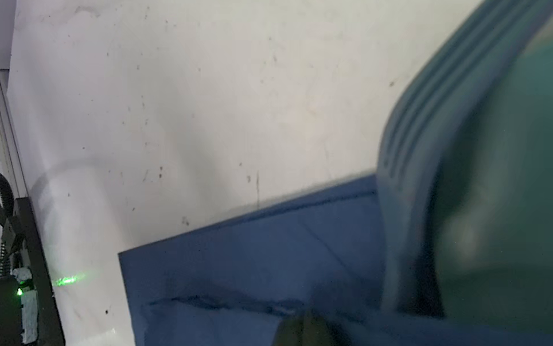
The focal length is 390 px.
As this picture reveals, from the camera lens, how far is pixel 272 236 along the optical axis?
11.3 cm

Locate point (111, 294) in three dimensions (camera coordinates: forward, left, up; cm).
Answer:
(22.0, 8.6, -5.8)

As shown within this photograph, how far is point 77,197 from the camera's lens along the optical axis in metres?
0.26

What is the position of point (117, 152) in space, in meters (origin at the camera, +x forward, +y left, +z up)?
(0.206, 0.082, 0.011)

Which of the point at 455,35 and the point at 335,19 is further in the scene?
the point at 335,19

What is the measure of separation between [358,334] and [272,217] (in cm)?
3.8

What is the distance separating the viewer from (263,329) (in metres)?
0.12

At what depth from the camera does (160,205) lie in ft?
0.56

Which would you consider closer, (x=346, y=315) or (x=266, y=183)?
(x=346, y=315)

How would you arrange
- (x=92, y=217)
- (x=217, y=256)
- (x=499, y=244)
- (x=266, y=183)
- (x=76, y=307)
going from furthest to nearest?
(x=76, y=307) > (x=92, y=217) > (x=217, y=256) > (x=266, y=183) > (x=499, y=244)

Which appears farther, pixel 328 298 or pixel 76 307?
pixel 76 307

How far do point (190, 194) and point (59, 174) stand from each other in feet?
0.62

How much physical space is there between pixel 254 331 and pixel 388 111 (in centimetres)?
7.4

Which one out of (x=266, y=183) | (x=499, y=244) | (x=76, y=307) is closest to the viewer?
(x=499, y=244)

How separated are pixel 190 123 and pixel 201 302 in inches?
2.39

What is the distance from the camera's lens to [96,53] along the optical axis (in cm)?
22.6

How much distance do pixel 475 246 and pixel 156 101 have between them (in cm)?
13.9

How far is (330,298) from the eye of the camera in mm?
98

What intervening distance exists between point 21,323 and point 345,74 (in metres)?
0.33

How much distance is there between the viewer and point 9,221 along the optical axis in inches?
13.63

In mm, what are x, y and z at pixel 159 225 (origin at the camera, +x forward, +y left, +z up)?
(173, 49, -20)

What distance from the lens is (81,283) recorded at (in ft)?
0.86

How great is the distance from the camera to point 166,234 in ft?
0.55
